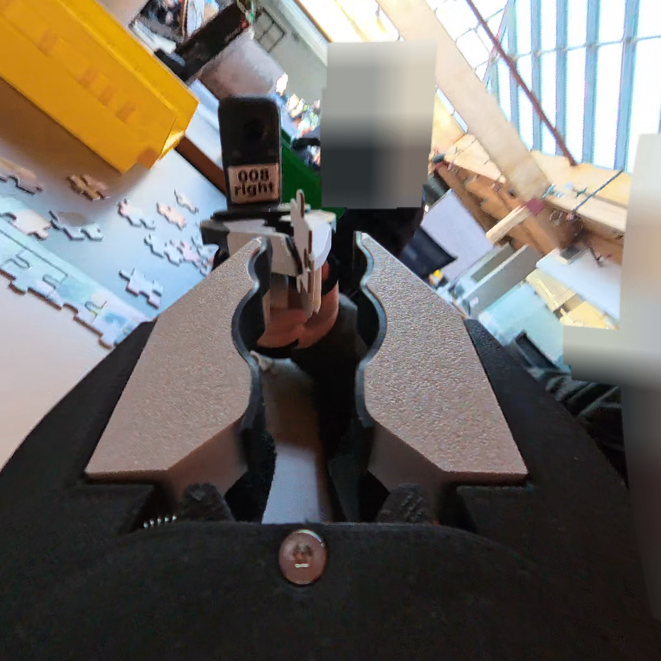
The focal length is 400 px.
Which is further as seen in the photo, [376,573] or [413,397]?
[413,397]

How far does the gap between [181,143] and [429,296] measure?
0.783 m

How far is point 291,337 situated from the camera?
32.6 cm

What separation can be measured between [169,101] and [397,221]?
81.9cm

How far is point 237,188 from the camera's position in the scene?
30.1 cm

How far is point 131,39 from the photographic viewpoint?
1.691 feet

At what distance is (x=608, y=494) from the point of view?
2.60 inches

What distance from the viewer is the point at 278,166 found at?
0.300 meters

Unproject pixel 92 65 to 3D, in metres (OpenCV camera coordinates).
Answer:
(-0.250, -0.279, 0.379)

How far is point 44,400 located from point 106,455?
0.188 m

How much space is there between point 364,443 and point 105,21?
699 millimetres

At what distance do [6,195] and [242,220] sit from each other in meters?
0.189

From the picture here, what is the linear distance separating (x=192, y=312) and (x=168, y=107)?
0.425 meters

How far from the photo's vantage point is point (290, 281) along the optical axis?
0.275 meters

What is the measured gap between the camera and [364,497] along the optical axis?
378 mm

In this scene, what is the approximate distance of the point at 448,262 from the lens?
1588 mm

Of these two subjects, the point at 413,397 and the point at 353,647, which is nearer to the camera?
the point at 353,647

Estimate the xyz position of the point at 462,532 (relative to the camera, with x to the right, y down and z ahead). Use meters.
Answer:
(0.017, 0.025, 0.058)

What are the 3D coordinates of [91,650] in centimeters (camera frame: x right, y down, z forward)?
(-2.6, 3.3, 4.7)

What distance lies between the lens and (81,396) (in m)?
0.077
